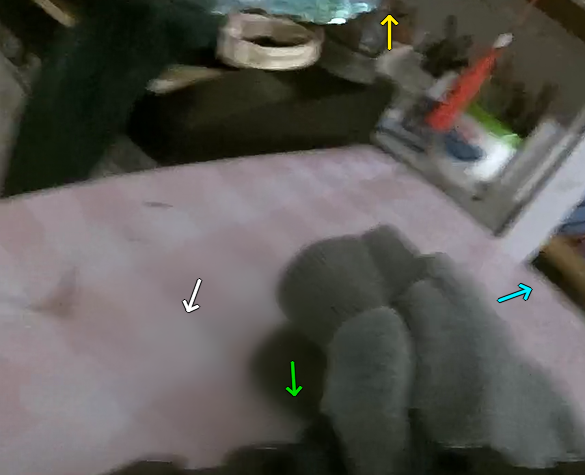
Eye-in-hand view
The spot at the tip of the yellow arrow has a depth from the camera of 18.1 inches.
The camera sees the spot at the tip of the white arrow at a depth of 7.6 inches.
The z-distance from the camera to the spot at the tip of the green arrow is 7.3 inches.
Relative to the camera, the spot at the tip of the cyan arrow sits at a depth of 18.0 inches.
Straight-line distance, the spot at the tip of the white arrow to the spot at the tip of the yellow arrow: 15.1 inches.
